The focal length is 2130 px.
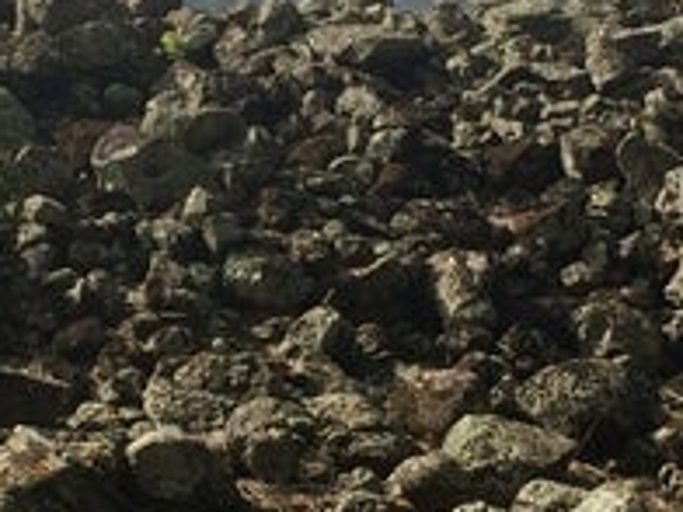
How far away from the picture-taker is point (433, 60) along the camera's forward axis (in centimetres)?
1600

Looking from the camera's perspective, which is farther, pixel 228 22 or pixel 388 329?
pixel 228 22

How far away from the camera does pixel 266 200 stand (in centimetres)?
1326

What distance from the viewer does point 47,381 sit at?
10.9 m

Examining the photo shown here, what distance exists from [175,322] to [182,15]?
5.60m

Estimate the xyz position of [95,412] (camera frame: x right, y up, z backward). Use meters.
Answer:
(-1.26, -0.80, -10.86)

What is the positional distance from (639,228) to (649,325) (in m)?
1.32

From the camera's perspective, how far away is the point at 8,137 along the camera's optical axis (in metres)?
14.3

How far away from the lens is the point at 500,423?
1022cm

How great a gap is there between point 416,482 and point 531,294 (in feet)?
9.53

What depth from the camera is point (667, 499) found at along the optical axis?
32.9 ft

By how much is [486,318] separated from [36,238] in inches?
112

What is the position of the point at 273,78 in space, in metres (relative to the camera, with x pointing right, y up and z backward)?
(-0.49, 1.28, -15.39)

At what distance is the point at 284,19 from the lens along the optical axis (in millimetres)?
16788

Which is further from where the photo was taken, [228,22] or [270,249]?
[228,22]

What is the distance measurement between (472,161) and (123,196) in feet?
7.46

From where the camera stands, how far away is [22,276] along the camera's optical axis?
41.0 feet

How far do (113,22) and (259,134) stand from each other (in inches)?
102

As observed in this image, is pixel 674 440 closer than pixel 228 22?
Yes

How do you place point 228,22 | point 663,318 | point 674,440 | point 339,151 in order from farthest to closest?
point 228,22 > point 339,151 > point 663,318 > point 674,440

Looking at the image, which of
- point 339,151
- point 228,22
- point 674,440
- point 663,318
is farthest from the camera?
point 228,22

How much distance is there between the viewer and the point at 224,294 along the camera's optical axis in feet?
40.5

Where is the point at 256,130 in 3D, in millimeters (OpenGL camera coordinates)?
(-567, 829, -14110)
